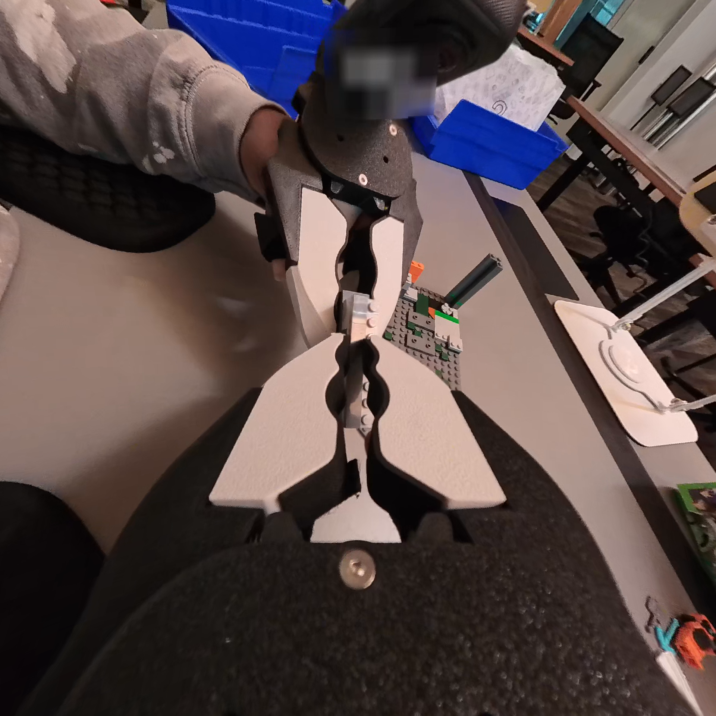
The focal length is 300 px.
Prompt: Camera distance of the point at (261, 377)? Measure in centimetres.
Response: 23.1 centimetres from the camera.

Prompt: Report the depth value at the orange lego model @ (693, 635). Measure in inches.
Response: Approximately 9.7 inches.

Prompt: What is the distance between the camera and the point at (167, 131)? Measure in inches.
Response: I'd say 8.2 inches.

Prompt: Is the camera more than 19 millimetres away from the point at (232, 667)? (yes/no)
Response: yes

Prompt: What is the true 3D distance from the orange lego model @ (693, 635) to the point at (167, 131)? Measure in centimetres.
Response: Straight line: 56.3 centimetres.

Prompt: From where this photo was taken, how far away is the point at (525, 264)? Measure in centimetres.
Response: Around 50.1 centimetres.

